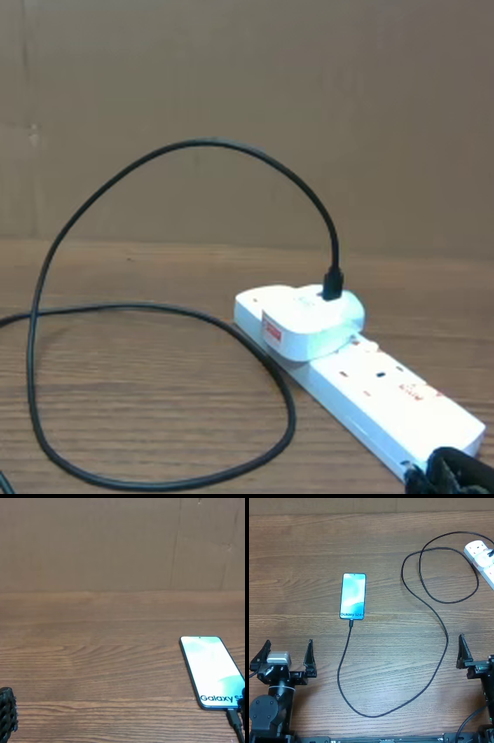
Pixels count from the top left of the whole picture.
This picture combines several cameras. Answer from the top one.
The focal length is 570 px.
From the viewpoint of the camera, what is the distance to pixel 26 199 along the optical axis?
602mm

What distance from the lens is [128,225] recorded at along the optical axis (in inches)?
24.51

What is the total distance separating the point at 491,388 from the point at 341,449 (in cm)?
14.2

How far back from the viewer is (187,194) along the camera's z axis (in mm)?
615

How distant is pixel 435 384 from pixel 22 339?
0.315m

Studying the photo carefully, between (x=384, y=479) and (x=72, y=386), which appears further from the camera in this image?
(x=72, y=386)

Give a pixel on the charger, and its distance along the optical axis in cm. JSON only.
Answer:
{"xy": [154, 304], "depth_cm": 50.0}

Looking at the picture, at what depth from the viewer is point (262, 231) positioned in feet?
2.090

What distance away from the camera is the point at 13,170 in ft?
1.930

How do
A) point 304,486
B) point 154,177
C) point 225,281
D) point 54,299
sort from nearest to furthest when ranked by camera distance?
point 304,486
point 54,299
point 225,281
point 154,177

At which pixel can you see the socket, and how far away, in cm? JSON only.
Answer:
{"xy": [374, 388], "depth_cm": 38.1}

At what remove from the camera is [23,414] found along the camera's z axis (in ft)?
1.158

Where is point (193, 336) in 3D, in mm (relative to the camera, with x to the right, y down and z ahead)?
(-45, 73, 462)

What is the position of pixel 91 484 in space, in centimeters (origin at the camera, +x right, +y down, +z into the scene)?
(-8.9, 13.6, 31.0)

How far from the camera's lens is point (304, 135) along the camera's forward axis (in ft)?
1.975

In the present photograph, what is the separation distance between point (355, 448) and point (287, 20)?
1.289 feet

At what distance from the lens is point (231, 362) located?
1.423 ft

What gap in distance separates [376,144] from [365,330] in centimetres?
21.1

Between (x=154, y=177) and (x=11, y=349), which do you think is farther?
(x=154, y=177)
